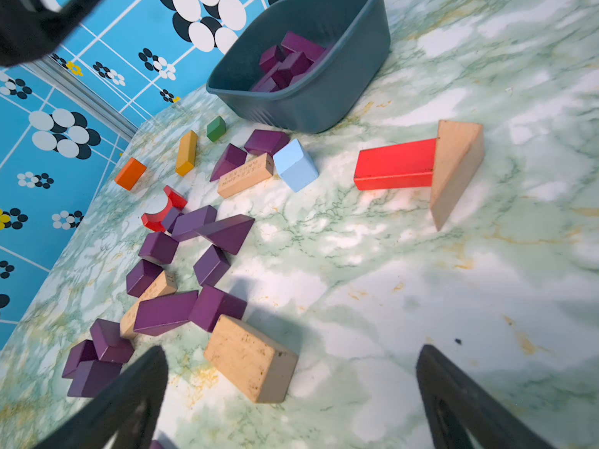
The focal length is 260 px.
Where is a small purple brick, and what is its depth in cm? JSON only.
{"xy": [83, 350], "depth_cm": 27.8}
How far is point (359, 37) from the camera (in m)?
0.232
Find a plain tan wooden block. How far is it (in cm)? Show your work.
Pixel: (245, 355)
Opposite edges: (210, 339), (288, 385)
Size in the image = sqrt((288 - 210)**2 + (385 - 339)**2) = 91 px
True size ~ 6.2 cm
Distance = focal length * true size / size in the image = 260 * 6.2 / 91 = 17.7 cm
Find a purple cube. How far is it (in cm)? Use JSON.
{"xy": [214, 303], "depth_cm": 20.3}
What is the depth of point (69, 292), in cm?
44.4
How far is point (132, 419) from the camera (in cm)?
7.7
